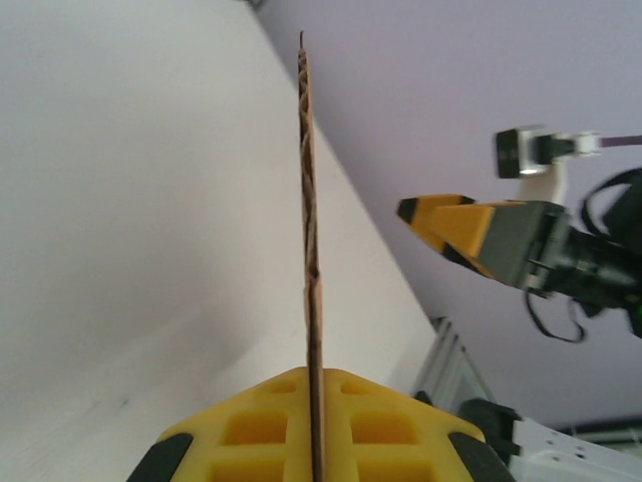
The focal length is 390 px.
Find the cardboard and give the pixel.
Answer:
(308, 200)

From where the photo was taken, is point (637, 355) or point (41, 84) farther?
point (637, 355)

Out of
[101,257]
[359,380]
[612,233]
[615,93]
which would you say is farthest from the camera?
[615,93]

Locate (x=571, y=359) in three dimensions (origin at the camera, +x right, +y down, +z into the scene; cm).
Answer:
(46.8, 21.9, 71.7)

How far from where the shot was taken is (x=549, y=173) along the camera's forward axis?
29.2cm

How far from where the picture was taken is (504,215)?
0.810ft

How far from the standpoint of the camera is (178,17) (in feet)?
1.78

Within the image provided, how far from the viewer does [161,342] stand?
0.36 m

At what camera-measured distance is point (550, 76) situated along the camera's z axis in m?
0.57

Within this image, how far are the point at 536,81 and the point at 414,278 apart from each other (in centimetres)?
39.6

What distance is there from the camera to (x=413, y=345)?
66.6 cm

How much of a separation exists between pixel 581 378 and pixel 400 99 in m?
0.61

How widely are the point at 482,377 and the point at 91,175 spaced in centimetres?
78.6

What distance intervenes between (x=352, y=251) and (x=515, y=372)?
440 mm

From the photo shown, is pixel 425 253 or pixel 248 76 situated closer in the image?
pixel 248 76

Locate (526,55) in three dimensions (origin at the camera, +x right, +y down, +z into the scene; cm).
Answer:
(30.5, -27.0, 56.9)

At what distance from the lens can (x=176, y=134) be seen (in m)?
0.46

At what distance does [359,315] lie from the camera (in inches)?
23.23
